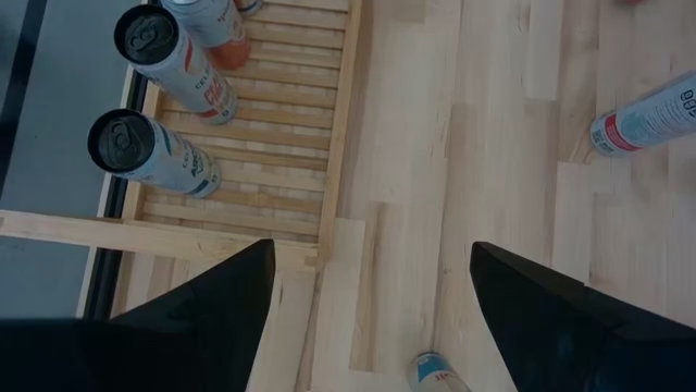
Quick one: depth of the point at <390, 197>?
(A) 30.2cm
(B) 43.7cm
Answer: B
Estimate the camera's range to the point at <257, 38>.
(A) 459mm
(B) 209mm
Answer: A
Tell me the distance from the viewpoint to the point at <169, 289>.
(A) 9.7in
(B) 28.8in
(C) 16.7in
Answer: C
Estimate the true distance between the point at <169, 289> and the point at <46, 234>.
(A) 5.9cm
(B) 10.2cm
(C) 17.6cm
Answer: C
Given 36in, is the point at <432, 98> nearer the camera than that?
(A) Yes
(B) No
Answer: A
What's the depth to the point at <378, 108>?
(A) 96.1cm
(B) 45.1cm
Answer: B
